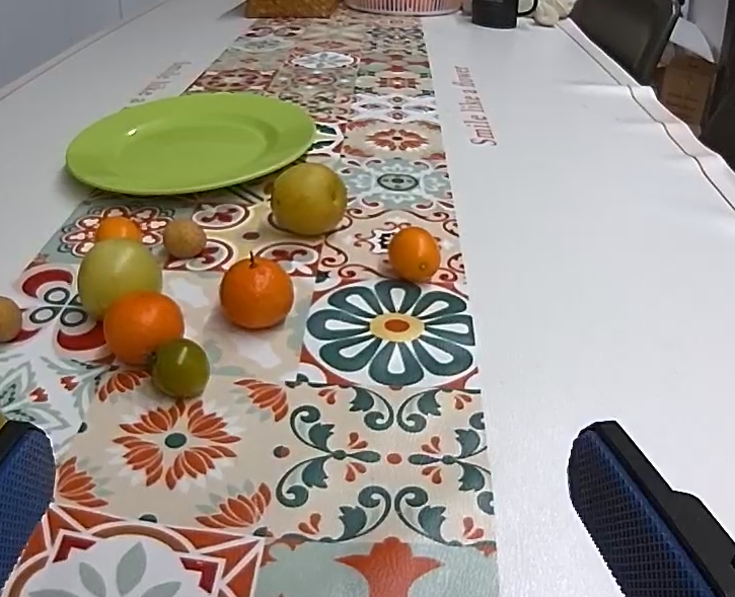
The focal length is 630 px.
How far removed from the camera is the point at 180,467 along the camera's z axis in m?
0.259

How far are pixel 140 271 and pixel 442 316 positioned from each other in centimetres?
16.9

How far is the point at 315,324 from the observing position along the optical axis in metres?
0.343

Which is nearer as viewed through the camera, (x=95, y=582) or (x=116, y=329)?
(x=95, y=582)

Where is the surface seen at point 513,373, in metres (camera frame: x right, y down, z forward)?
(0.075, 0.039, 0.316)

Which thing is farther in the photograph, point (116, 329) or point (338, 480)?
point (116, 329)

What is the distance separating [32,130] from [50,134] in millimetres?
33

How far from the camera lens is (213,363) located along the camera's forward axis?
1.035ft

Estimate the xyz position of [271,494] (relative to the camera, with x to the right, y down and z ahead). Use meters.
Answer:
(-0.039, 0.083, 0.252)

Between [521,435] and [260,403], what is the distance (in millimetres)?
124

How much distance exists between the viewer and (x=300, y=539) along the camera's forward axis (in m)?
0.235

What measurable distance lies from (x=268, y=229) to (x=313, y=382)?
0.152 meters

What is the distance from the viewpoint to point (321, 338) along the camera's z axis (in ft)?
1.099

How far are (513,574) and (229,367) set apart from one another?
0.564 ft

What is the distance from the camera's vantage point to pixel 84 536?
224 mm

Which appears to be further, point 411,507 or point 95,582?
point 411,507

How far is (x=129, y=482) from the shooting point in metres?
0.250

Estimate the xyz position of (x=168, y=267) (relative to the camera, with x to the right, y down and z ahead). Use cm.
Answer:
(-12.6, -1.9, 38.5)

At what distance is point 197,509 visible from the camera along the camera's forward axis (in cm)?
24.3

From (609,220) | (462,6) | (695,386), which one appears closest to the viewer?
(695,386)

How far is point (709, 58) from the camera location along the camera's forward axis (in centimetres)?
177.9

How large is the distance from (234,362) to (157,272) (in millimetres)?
70

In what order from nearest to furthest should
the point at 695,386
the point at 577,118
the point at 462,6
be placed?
1. the point at 695,386
2. the point at 577,118
3. the point at 462,6
